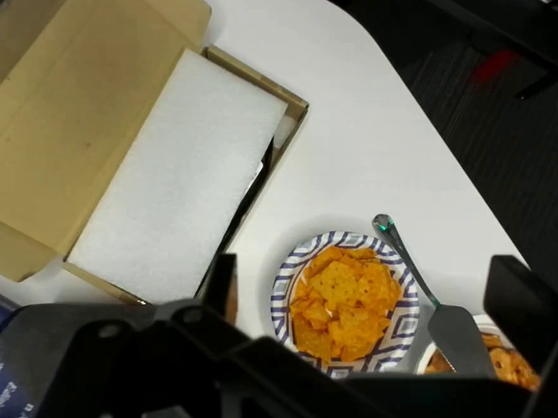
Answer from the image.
[request] How far away does the bowl at (405, 326) sit from the point where this was shot, in cm?
[reply] 46 centimeters
[request] Of the spot at pixel (317, 128) and the open cardboard box at (47, 121), which lies nearer to the camera?
[reply] the open cardboard box at (47, 121)
[request] Can you measure the open cardboard box at (47, 121) to the spatula at (458, 339), in cm?
[reply] 42 centimeters
[request] Now determine: the spatula at (458, 339) or the spot at pixel (444, 114), which is farther from the camera?
[reply] the spot at pixel (444, 114)
